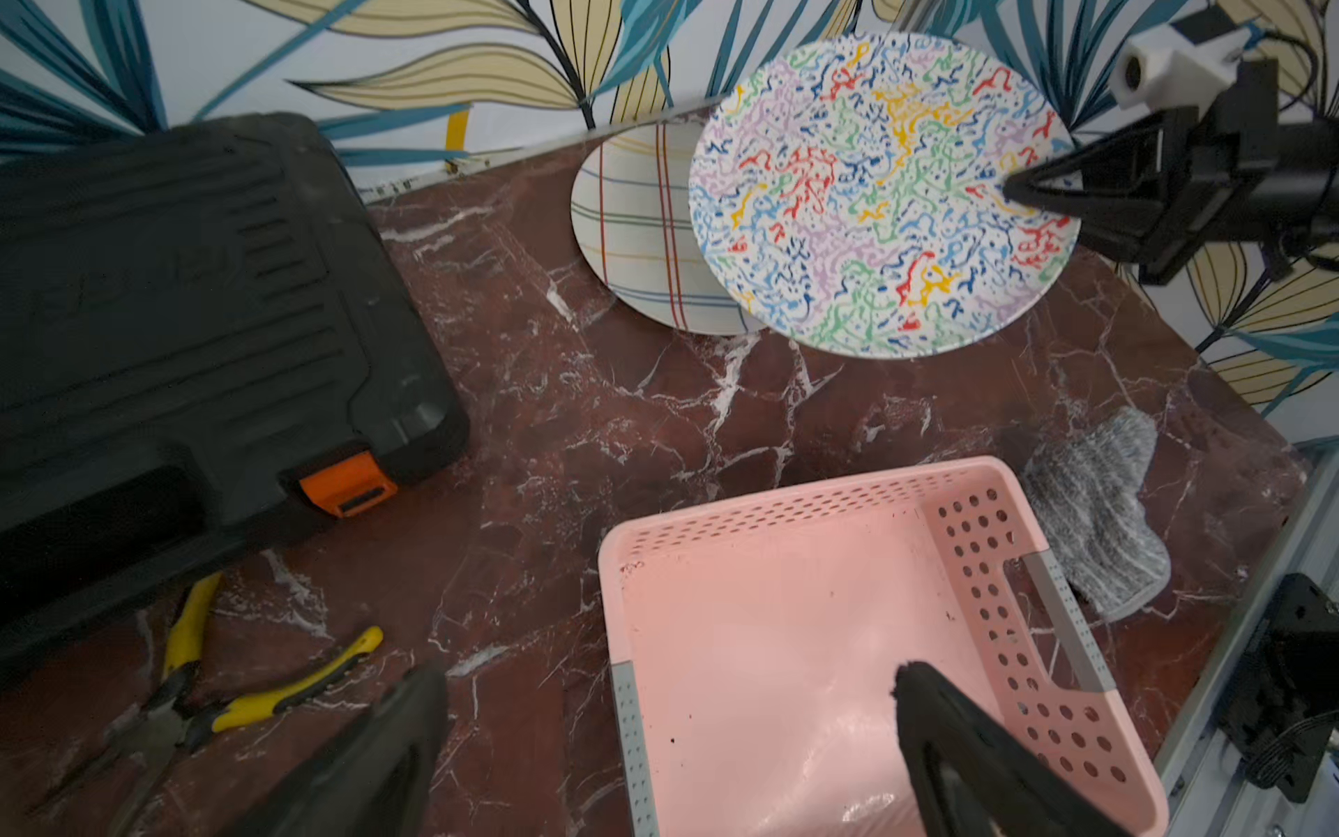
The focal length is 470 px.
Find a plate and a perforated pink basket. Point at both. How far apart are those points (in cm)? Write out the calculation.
Plate: at (867, 239), depth ≈ 31.9 cm
Perforated pink basket: at (774, 600), depth ≈ 34.8 cm
Offset in the image plane ≈ 24.7 cm
Depth offset = 34.8 − 31.9 = 2.9 cm
Straight-line distance = √(offset in the image plane² + depth offset²) = √(24.7² + 2.9²) = 24.9 cm
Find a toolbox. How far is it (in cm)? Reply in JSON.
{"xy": [230, 399], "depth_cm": 25.6}
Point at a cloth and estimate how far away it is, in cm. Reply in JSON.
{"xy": [1081, 478], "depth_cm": 38.1}
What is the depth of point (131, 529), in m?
0.247
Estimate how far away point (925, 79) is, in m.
0.346
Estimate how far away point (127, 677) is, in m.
0.262
